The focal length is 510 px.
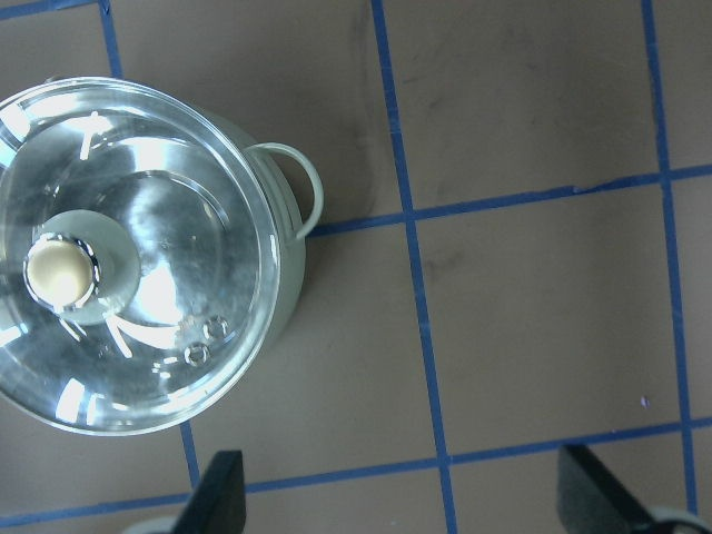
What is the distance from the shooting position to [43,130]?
0.360 metres

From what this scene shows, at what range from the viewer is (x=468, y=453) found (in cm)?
49.8

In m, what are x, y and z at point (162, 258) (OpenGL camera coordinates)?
(-0.158, 0.004, -0.407)

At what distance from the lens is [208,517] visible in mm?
113

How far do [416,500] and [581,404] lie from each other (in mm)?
185

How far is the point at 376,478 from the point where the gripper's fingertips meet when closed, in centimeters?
37.5

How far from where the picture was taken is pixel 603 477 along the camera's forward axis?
122 mm

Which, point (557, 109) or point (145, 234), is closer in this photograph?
point (145, 234)

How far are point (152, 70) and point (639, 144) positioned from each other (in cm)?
44.3

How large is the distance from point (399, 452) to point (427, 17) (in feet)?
1.326

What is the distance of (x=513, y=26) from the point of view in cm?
45.3

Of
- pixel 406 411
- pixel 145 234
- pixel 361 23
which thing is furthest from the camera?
pixel 406 411

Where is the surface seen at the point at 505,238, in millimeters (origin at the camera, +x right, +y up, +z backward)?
(132, 23, -475)

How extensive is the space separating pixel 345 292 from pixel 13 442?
0.361 metres

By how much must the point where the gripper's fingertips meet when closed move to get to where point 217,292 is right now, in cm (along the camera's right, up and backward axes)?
(-12.6, 3.7, -24.9)

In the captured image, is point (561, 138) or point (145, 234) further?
point (561, 138)

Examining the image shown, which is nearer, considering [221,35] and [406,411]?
[221,35]

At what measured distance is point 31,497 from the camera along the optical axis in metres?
0.510

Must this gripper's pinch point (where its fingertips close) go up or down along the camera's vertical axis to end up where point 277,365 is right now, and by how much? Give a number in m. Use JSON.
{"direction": "down", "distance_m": 0.037}

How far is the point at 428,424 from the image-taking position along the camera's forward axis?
496 millimetres

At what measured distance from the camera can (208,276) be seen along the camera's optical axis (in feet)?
1.353

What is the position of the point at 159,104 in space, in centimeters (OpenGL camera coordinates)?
(-13.5, 10.6, -34.2)

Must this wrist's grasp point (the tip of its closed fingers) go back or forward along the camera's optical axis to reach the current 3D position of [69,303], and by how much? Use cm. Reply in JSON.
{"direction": "forward", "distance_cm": 12.8}

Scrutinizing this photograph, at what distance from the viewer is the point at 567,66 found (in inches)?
17.98

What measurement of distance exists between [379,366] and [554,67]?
0.315 metres

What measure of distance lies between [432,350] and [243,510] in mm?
358

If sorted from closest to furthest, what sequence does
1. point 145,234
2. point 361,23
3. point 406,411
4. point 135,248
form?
point 135,248, point 145,234, point 361,23, point 406,411
